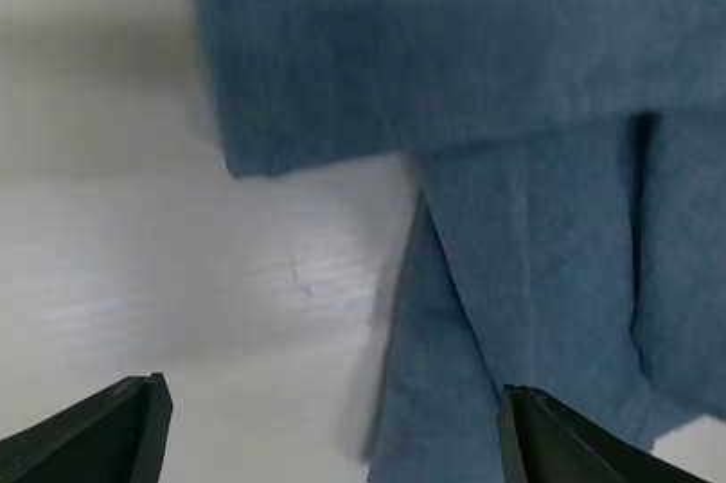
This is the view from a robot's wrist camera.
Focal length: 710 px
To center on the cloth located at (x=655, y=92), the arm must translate right.
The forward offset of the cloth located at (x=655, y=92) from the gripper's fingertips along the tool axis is 8.8 cm.
